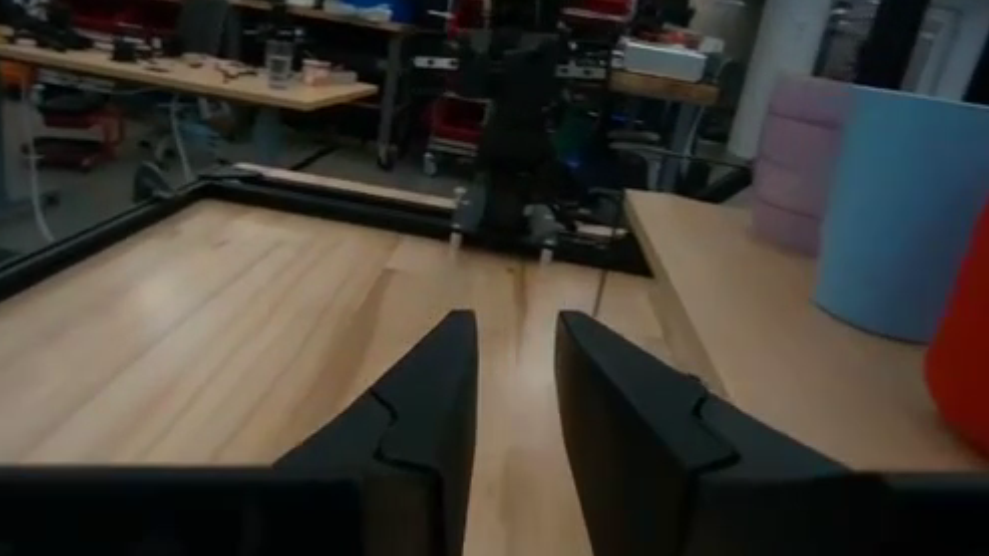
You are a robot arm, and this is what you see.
Question: which direction should the robot hand go, and how much, to face the light-blue cup at x=925, y=145 straight on
Answer: 17.0 cm right, 0.2 cm up.

Question: What is the forward (approach-axis) distance from the jaw tips to the light-blue cup at x=925, y=145?
Answer: 15.5 cm.

